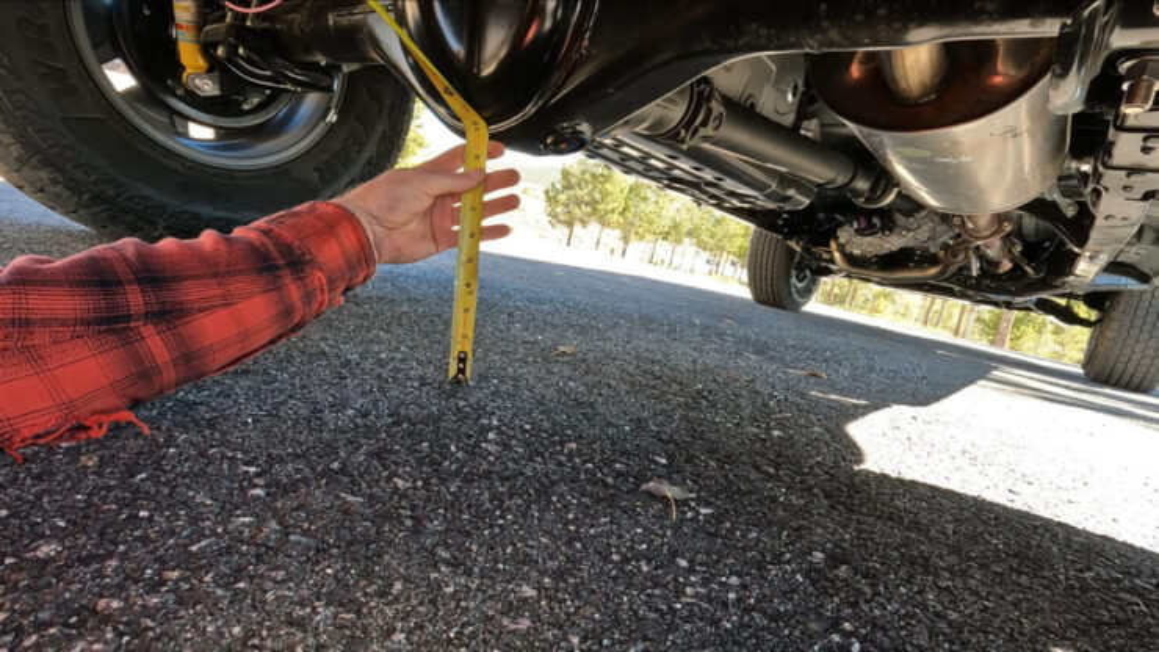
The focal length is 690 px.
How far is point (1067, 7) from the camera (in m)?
0.68
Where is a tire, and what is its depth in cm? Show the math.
Pixel: (1126, 342)
Opposite edges: (1115, 386), (1137, 292)
Size in pixels = sqrt((1137 - 1115)^2 + (386 - 292)^2) = 97 px
True size: about 45.4 cm
Depth = focal length * true size / size in pixels = 690 * 45.4 / 97 = 322.9 cm
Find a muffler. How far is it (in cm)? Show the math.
Pixel: (954, 118)
Opposite edges: (810, 74), (1064, 149)
Size in pixels = sqrt((1064 - 810)^2 + (149 - 74)^2) = 265 px
True size: about 36.3 cm
Depth = focal length * true size / size in pixels = 690 * 36.3 / 265 = 94.5 cm
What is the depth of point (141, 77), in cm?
145.4
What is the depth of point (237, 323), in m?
0.93
